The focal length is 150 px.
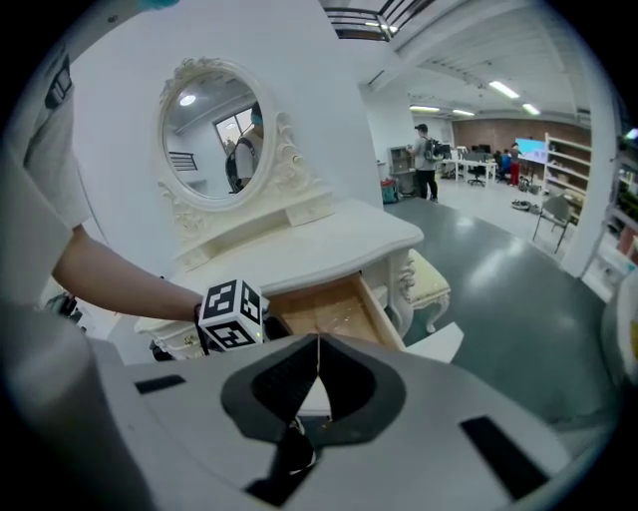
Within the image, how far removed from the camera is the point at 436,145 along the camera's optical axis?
2099 mm

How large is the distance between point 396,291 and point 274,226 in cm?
52.2

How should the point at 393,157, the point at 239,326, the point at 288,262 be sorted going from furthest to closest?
the point at 393,157 > the point at 288,262 > the point at 239,326

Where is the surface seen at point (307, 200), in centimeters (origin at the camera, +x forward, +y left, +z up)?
(48.9, 4.4, 19.4)

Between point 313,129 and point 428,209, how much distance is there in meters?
2.664

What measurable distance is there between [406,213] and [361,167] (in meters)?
2.169

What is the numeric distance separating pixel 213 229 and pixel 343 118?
0.741 meters

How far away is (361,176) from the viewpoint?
2.099 feet

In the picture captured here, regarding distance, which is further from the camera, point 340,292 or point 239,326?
point 340,292

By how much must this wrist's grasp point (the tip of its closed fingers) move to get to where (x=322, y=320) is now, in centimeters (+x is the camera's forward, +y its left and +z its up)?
(24.6, -1.2, -10.2)

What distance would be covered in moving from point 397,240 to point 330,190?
31.6 centimetres

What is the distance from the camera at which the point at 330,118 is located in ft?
1.614

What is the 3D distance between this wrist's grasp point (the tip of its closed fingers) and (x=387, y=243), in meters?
0.249

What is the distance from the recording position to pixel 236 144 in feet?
1.577

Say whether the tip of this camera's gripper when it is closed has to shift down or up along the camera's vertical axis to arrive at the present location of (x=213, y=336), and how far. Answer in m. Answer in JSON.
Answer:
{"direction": "down", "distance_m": 0.053}

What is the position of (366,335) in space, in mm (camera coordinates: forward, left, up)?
(288, -96, -164)

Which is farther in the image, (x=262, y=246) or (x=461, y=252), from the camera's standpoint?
(x=461, y=252)

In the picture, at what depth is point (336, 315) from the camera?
0.354 meters

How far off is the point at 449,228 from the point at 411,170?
7.481ft

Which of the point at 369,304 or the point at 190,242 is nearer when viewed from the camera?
the point at 369,304

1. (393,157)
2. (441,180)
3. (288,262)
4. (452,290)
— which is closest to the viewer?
(288,262)

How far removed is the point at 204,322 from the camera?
0.500 feet

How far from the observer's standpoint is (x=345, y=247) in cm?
32.8

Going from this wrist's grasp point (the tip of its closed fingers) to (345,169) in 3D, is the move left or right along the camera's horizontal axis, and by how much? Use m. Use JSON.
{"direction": "right", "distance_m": 0.118}

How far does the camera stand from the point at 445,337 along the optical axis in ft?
0.486

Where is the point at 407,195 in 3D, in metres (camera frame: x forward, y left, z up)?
(3.163, -2.072, 1.492)

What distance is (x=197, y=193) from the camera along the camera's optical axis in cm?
52.7
